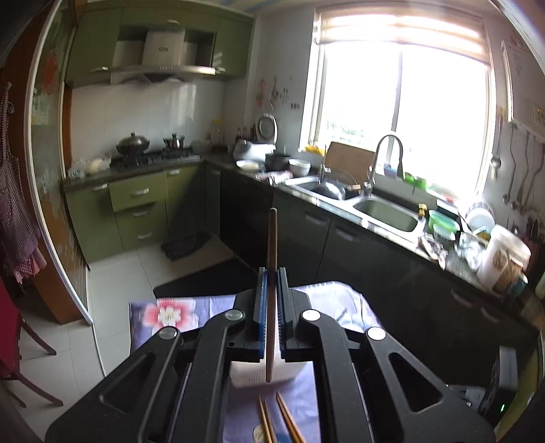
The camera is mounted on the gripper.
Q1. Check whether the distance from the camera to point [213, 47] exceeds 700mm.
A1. yes

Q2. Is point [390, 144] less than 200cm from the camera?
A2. yes

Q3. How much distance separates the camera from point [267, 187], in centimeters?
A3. 123.2cm

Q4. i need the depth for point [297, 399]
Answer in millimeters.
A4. 299mm

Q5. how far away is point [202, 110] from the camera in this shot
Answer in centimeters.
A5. 202.5cm

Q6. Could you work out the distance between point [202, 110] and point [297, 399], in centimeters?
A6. 250.3cm

